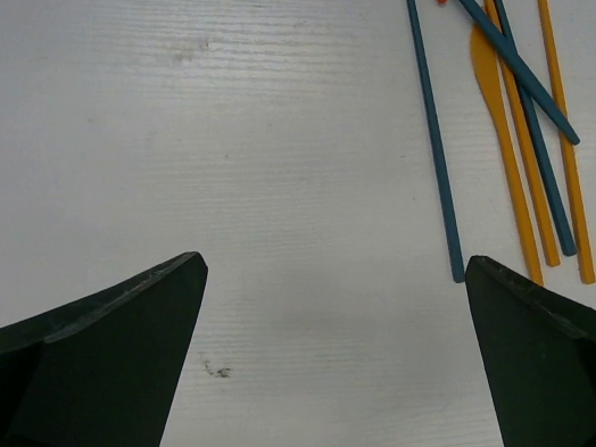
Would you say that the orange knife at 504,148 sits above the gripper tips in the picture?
Yes.
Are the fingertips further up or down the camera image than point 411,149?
The fingertips are further down in the camera image.
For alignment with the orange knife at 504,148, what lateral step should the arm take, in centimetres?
For the orange knife at 504,148: 9.7 cm right.
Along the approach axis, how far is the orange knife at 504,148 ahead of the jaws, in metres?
0.119 m more.
